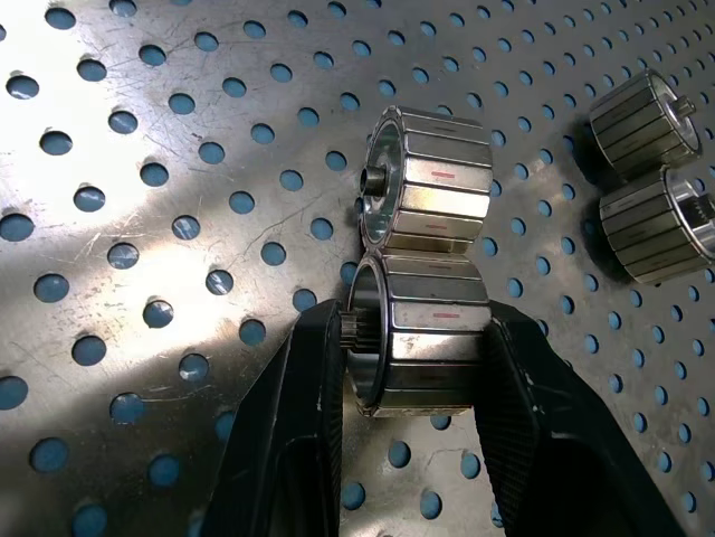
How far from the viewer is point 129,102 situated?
0.11 metres

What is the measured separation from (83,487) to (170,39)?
108 millimetres

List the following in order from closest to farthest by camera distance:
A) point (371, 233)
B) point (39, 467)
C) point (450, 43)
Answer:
1. point (39, 467)
2. point (371, 233)
3. point (450, 43)

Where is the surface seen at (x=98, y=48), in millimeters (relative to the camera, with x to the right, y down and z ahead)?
(-63, -56, 109)

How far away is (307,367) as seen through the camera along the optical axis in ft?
0.24

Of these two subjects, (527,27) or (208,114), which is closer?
(208,114)

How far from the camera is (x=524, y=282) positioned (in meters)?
0.14

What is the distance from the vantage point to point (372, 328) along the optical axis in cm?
9.4

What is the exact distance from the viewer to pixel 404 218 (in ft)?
0.31

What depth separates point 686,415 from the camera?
0.15 meters

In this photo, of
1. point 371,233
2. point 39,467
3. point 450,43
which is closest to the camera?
point 39,467

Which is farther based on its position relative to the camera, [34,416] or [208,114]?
[208,114]

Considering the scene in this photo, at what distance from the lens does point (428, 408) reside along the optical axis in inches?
3.61

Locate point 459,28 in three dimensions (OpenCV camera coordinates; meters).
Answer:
(0.040, -0.090, 0.163)

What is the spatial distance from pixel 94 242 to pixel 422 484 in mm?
96

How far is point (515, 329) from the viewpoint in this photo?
0.259 feet

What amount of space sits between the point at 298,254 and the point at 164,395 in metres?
0.04

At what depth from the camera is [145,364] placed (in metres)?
0.10

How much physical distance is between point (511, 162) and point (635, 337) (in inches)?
2.94

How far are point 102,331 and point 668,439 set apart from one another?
0.569 feet

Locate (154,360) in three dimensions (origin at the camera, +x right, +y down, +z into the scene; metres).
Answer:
(-0.042, 0.019, 0.096)

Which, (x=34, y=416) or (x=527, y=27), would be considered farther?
(x=527, y=27)

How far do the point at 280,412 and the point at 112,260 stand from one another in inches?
2.30
